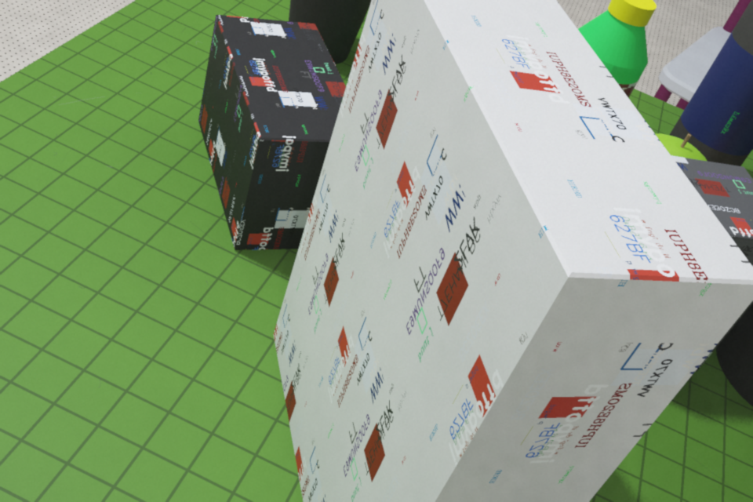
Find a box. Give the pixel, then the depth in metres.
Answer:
(268,125), 0.441 metres

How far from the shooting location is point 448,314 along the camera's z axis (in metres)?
0.244

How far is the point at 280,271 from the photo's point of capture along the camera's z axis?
480 mm

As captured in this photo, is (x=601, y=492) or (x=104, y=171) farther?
(x=104, y=171)

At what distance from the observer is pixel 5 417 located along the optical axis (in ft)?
1.206

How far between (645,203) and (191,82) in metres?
0.437

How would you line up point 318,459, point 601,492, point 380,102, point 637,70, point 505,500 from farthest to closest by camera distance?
1. point 637,70
2. point 601,492
3. point 318,459
4. point 380,102
5. point 505,500

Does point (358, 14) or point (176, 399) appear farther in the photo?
point (358, 14)

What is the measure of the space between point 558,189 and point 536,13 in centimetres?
10.0

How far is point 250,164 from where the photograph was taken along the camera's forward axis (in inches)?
17.64

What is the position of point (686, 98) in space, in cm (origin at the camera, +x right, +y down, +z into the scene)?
(61.4, -30.2, 168.5)

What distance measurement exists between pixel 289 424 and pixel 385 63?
18.6 centimetres

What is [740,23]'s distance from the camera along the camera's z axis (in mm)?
614

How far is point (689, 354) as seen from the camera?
22.1cm

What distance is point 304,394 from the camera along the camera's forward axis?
15.04 inches

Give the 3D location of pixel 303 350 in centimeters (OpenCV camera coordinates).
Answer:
(-3.3, 4.5, 38.8)

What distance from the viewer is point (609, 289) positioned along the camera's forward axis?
0.636ft

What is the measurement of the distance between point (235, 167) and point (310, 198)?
0.046 metres
